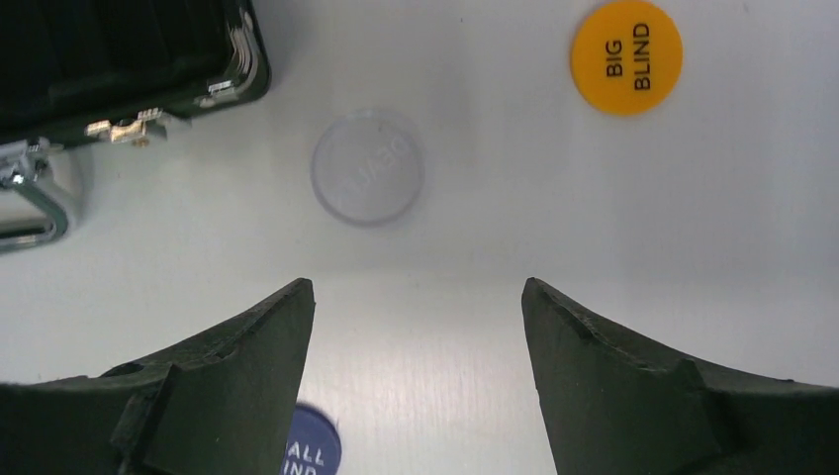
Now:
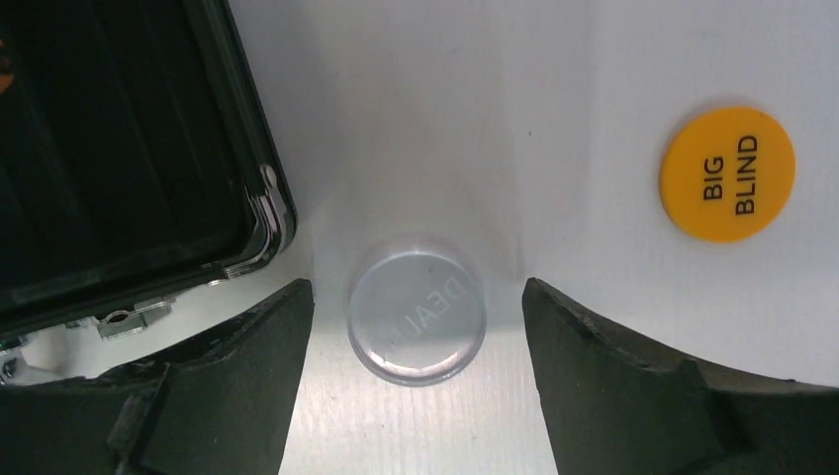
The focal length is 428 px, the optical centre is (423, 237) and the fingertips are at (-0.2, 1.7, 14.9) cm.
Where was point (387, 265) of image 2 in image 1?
[344, 124]
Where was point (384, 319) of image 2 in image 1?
[342, 172]
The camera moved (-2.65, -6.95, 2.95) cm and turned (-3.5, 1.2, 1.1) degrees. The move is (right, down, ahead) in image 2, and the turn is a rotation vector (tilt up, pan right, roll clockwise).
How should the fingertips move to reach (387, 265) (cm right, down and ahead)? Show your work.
Same point in image 1: (344, 124)
Lens distortion: small
Without the rotation = (344, 124) rotated by (3.5, -1.2, -1.1) degrees = (331, 97)
Disparity in y = 97 - 265 = -168 px
Pixels from centre = 97 - 237 = -140 px
Depth = (focal length × move down - pixels from centre × move ahead) / disparity = (428 × (-6.95) - (-140) × 2.95) / (-168) = (-2974.6 - (-413)) / (-168) = -2561.6 / (-168) = 15.2 cm
Right of the camera = (x - centre x) × depth / focal length = (387 - 423) × 15.2 / 428 = -1.3 cm
Down from the camera = (y - centre y) × depth / focal length = (265 - 237) × 15.2 / 428 = 1.0 cm
From the fingertips = (right, down, depth) - fingertips = (-1.3, 1.0, 15.2) - (-0.2, 1.7, 14.9) = (-1.1, -0.7, 0.3) cm
Between the fingers? maybe
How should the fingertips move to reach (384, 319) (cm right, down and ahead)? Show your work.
Same point in image 1: (342, 172)
Lens distortion: small
Without the rotation = (342, 172) rotated by (3.5, -1.2, -1.1) degrees = (330, 146)
Disparity in y = 146 - 319 = -173 px
Pixels from centre = 146 - 237 = -91 px
Depth = (focal length × move down - pixels from centre × move ahead) / disparity = (428 × (-6.95) - (-91) × 2.95) / (-173) = (-2974.6 - (-268.45)) / (-173) = -2706.15 / (-173) = 15.6 cm
Right of the camera = (x - centre x) × depth / focal length = (384 - 423) × 15.6 / 428 = -1.4 cm
Down from the camera = (y - centre y) × depth / focal length = (319 - 237) × 15.6 / 428 = 3.0 cm
From the fingertips = (right, down, depth) - fingertips = (-1.4, 3.0, 15.6) - (-0.2, 1.7, 14.9) = (-1.2, 1.3, 0.7) cm
Between the fingers? maybe
